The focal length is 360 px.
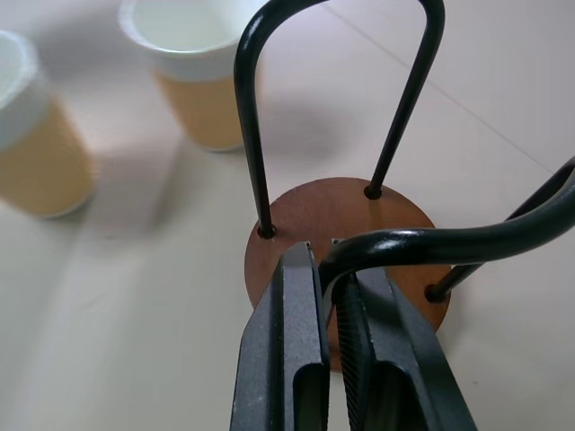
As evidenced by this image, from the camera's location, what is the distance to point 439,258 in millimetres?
63

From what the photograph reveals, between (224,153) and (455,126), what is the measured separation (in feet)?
0.572

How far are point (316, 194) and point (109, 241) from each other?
5.19 inches

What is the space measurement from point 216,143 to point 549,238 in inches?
8.32

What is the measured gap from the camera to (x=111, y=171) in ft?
0.799

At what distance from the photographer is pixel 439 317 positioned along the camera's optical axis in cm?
16.3

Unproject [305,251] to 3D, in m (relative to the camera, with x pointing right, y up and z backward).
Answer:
(0.005, -0.009, -0.086)

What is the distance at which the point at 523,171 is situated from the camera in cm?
24.9

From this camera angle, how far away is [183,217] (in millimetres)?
227

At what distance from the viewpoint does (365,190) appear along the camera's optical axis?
0.629 ft

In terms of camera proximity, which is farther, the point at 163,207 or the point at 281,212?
the point at 163,207

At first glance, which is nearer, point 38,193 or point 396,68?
point 38,193

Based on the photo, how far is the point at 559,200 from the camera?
0.061m

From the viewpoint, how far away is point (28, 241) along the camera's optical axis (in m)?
0.219

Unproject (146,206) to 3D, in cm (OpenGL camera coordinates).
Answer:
(-8.9, 0.5, -23.1)

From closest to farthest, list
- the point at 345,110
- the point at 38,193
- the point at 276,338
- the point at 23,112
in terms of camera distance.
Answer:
the point at 276,338 < the point at 23,112 < the point at 38,193 < the point at 345,110

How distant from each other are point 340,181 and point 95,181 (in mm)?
163

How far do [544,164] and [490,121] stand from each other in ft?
0.160

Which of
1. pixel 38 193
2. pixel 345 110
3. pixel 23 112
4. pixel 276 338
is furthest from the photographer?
pixel 345 110

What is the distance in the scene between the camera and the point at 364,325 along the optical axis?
0.219ft

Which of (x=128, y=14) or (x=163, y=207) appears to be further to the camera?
(x=163, y=207)

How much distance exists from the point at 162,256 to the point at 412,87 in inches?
6.50

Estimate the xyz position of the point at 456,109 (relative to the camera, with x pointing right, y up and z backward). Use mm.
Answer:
(135, 82, -273)
